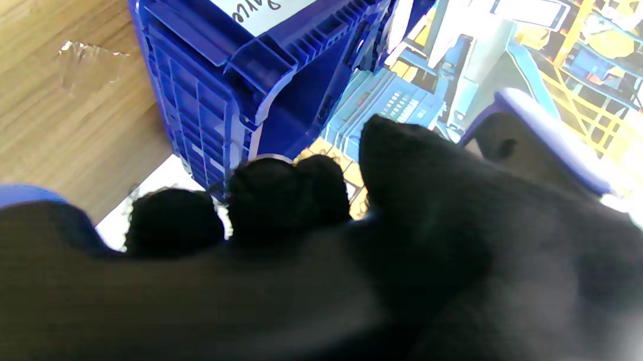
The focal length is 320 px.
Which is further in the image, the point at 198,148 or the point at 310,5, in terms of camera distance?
the point at 198,148

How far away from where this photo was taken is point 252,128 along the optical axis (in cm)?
26.6

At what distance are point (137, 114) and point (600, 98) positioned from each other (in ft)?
2.580

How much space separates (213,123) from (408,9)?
30.0cm

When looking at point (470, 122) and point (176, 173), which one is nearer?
point (176, 173)

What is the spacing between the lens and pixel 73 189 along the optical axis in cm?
36.4

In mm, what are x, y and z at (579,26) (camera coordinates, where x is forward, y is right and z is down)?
(666, 540, -322)

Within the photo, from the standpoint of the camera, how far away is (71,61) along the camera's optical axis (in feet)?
0.823

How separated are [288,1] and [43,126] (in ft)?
0.787

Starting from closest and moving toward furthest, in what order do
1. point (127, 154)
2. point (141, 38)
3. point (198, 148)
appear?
1. point (141, 38)
2. point (198, 148)
3. point (127, 154)

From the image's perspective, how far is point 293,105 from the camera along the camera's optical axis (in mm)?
502

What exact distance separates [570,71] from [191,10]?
2.329 ft

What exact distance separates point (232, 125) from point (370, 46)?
281mm

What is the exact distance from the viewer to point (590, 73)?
0.630m

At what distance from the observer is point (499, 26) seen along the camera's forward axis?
66.3 centimetres

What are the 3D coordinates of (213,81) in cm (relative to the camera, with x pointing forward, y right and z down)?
(24.1, -8.2, -7.5)

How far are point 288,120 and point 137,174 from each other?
0.236 metres

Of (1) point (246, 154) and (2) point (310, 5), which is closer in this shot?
(2) point (310, 5)

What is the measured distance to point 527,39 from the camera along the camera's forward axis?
0.654 metres

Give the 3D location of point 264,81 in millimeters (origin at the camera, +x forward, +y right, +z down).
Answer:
(238, -42, -74)

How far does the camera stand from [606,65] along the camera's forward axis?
637 mm

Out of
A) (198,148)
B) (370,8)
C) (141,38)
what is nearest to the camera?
(141,38)

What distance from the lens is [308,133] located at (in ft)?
1.727
